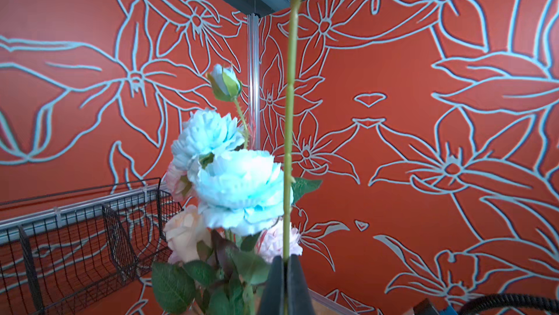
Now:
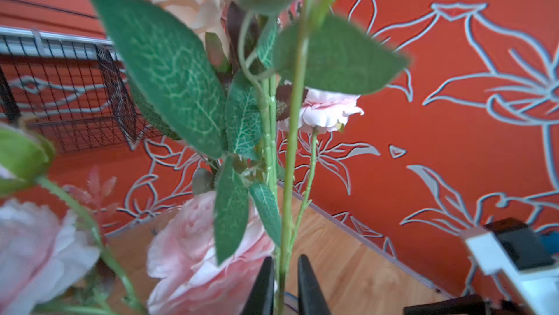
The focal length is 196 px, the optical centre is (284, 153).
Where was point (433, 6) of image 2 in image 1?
[353, 120]
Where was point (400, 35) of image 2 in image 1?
[338, 138]
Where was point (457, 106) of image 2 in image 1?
[391, 185]
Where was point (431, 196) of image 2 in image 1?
[400, 260]
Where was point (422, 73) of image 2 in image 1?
[361, 163]
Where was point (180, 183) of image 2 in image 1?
hidden
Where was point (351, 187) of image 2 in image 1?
[334, 263]
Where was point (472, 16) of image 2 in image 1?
[379, 125]
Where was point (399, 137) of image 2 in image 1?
[359, 213]
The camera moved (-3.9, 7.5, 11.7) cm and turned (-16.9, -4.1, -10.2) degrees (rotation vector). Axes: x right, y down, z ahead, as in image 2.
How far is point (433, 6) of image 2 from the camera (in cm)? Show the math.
Same point in image 1: (353, 120)
Lens distortion: small, but non-square pixels can throw off triangulation
Depth ≈ 42.3 cm
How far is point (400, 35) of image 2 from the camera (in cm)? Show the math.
Same point in image 1: (338, 138)
Lens distortion: small, but non-square pixels can throw off triangulation
Depth ≈ 47.1 cm
